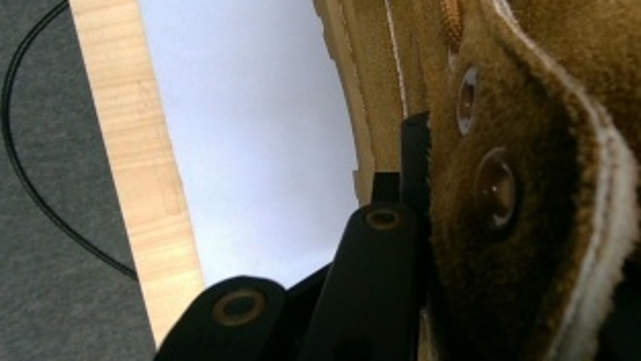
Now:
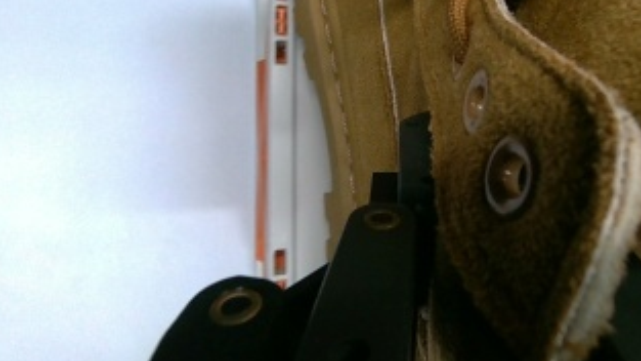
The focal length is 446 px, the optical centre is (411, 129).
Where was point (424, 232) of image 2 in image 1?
on the gripper
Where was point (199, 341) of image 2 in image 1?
on the gripper
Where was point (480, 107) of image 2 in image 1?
moved
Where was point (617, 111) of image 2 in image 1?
moved
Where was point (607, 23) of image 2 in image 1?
moved
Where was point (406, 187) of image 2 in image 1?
on the gripper
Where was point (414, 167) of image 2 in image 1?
on the gripper
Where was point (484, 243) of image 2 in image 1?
on the gripper
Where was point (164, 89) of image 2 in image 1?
out of view
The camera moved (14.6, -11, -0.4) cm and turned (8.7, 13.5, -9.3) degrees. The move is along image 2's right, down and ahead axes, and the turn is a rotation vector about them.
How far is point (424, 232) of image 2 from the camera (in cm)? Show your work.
Same point in image 1: it moves with the camera, so can't triangulate
Depth by eye ≈ 8.3 cm
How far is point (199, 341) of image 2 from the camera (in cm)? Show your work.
Same point in image 1: it moves with the camera, so can't triangulate
Depth by eye ≈ 5.7 cm
